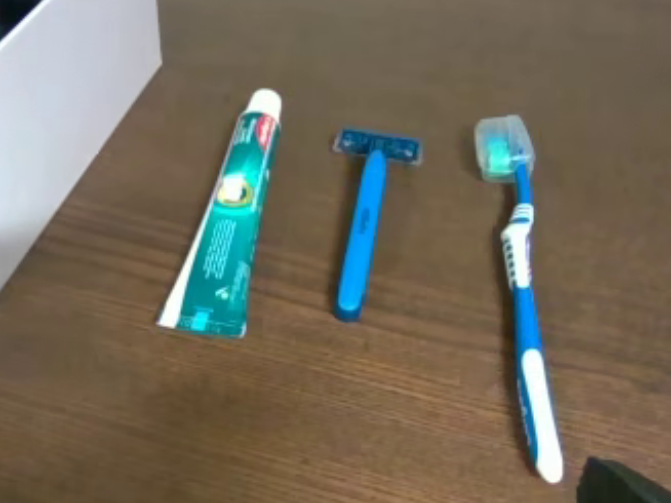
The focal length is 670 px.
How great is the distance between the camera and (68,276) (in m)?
0.273

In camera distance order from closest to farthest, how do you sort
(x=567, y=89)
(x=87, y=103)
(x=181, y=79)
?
1. (x=87, y=103)
2. (x=181, y=79)
3. (x=567, y=89)

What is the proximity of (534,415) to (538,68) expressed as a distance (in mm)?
246

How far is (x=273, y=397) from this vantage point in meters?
0.248

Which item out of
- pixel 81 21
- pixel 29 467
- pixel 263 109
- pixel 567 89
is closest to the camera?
pixel 29 467

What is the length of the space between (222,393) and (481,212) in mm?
156

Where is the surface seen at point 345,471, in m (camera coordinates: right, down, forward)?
(0.003, 0.076, 0.233)

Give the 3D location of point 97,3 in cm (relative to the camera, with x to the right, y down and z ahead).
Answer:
(-10.6, -11.1, 28.5)

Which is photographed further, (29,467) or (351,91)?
(351,91)

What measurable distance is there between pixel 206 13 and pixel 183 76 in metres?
0.075

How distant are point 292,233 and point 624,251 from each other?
0.149 m

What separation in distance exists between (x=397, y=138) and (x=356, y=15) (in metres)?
0.142

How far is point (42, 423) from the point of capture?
0.744 ft

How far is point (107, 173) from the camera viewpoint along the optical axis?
0.319 m

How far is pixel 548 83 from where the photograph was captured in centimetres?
41.3

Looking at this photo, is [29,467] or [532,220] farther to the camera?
[532,220]

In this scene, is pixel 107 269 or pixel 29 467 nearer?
pixel 29 467

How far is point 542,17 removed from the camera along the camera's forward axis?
0.466 metres

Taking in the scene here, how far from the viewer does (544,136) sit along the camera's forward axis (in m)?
0.377

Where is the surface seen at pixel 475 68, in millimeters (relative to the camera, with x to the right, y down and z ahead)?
(81, -109, 416)

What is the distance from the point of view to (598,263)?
317mm

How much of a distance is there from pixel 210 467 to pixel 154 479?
19 millimetres

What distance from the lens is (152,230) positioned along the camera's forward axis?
29.7 centimetres
